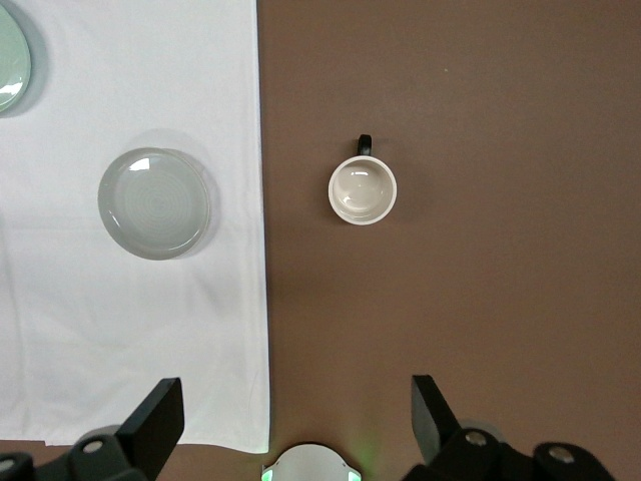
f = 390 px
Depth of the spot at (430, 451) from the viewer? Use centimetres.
12.4
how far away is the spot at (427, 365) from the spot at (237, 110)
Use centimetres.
53.5
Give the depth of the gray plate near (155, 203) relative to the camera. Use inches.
25.3
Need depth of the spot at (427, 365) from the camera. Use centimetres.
68.1
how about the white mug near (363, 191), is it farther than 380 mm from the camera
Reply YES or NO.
YES.
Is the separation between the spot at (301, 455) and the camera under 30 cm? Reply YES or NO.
NO.
